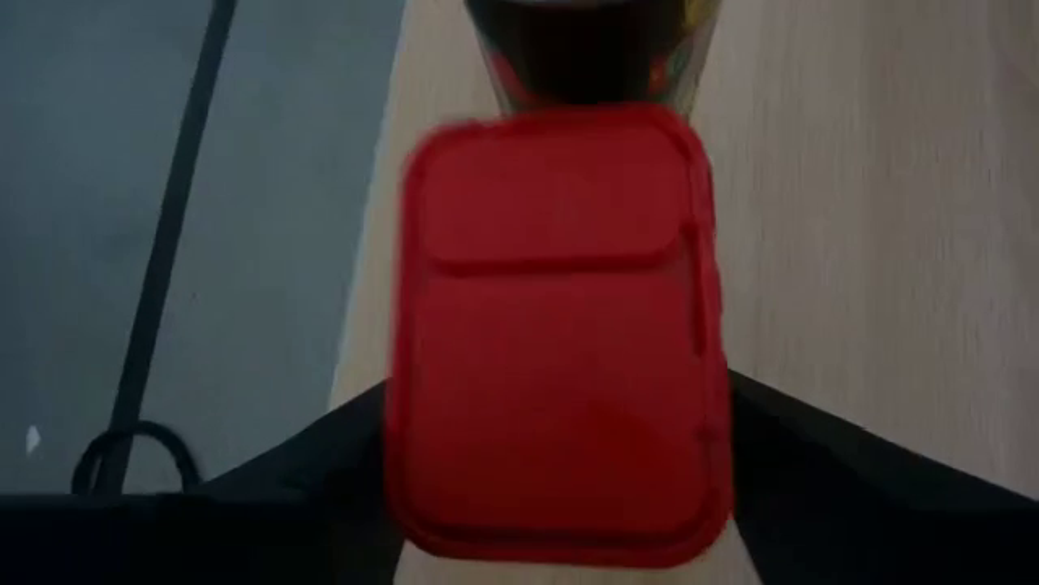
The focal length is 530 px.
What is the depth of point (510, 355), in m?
0.064
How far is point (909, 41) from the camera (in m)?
0.147
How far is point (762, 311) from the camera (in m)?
0.138
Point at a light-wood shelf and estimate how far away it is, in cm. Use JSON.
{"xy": [877, 244], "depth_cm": 13.7}
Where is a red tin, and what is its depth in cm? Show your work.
Location: (552, 327)
Edges: (396, 335), (718, 335)
Apparent size = 718 - 396 = 322 px
Physical size: about 4.0 cm
Distance from the camera = focal length * physical size / apparent size = 530 * 4.0 / 322 = 6.6 cm
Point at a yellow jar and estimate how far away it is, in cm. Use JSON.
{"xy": [588, 47], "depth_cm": 7.3}
